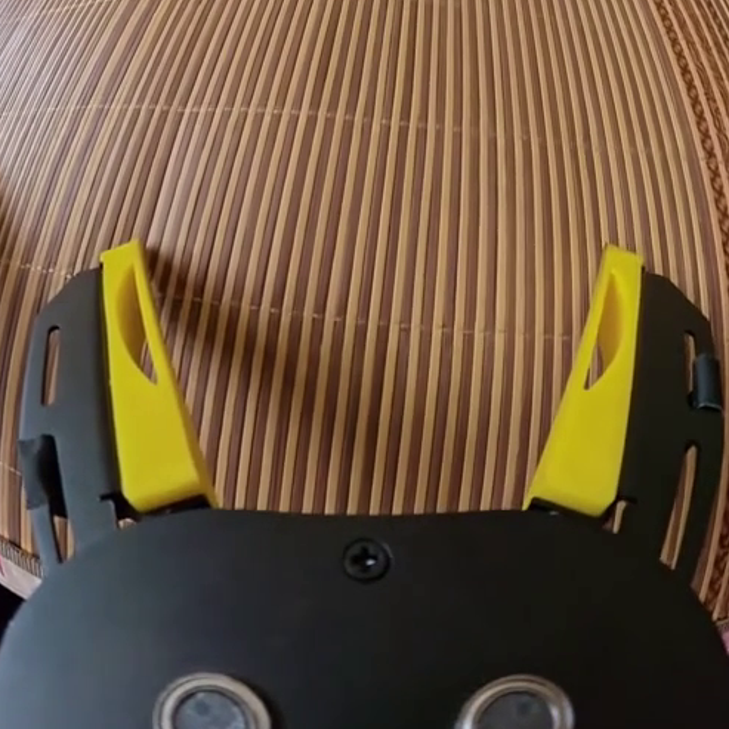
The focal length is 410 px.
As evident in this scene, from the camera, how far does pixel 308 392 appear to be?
120mm

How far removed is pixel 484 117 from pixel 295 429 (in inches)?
4.72

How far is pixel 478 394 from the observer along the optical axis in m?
0.120

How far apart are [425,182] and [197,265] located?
0.254ft

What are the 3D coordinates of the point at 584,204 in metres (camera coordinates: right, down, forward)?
(0.076, -0.050, 0.122)

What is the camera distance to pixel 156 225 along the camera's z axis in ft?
0.400

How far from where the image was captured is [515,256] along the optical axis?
0.121m

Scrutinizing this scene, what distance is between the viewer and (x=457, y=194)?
0.122 meters

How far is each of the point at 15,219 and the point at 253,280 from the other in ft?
0.351

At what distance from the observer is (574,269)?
0.397 ft

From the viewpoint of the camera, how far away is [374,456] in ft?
0.393

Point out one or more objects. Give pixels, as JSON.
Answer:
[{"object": "mat", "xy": [395, 79]}]

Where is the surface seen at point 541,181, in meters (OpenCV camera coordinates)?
(0.061, -0.059, 0.122)

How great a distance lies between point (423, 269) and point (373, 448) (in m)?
0.054

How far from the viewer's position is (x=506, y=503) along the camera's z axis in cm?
12.0
